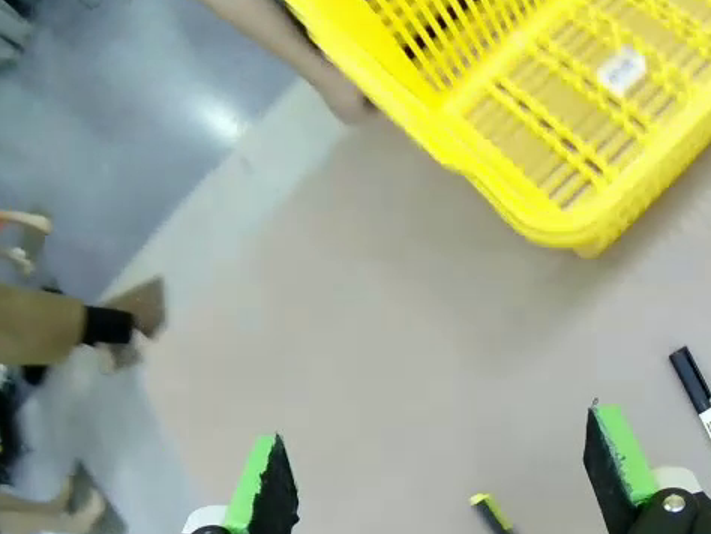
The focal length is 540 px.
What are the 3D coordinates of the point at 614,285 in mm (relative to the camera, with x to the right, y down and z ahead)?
(194, 14, 377)

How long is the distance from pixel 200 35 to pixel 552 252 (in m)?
2.197

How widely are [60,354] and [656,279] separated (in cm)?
173.0

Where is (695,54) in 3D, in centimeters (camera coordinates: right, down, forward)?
(28.5, -18.2, 37.2)

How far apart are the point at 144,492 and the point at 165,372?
142.6 cm

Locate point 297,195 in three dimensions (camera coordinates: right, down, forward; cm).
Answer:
(-5.7, -7.0, 52.9)

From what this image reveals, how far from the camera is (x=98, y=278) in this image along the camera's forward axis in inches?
81.47

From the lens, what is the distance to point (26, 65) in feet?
10.199

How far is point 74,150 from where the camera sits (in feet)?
7.959

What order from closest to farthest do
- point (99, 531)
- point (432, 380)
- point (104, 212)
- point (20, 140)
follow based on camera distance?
point (432, 380) < point (99, 531) < point (104, 212) < point (20, 140)

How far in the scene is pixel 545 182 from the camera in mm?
413

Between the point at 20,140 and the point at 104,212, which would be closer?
the point at 104,212

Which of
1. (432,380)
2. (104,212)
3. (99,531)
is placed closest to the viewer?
(432,380)

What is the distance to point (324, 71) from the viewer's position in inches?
27.56

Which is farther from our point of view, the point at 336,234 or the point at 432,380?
the point at 336,234

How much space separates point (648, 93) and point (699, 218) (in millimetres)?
113

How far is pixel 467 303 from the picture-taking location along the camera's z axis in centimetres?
42.8

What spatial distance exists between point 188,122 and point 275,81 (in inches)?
16.56

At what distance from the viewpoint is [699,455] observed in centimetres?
31.8

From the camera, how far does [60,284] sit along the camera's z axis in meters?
2.198

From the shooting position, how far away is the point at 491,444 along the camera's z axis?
39.3 cm

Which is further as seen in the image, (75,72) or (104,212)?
(75,72)

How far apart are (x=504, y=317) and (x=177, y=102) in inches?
79.99
